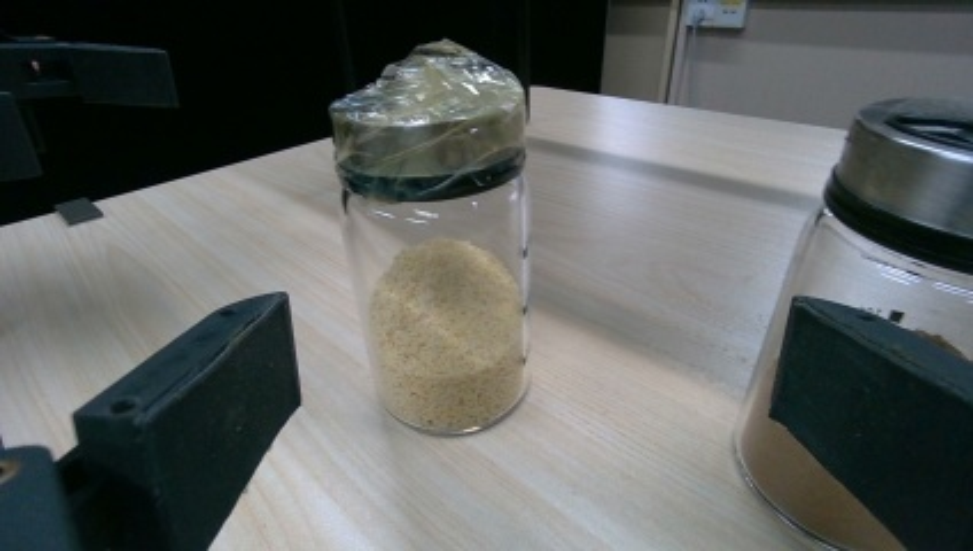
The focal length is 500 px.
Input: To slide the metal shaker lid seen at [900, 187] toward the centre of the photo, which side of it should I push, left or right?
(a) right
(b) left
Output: a
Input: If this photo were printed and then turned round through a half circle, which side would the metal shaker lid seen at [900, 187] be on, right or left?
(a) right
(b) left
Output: b
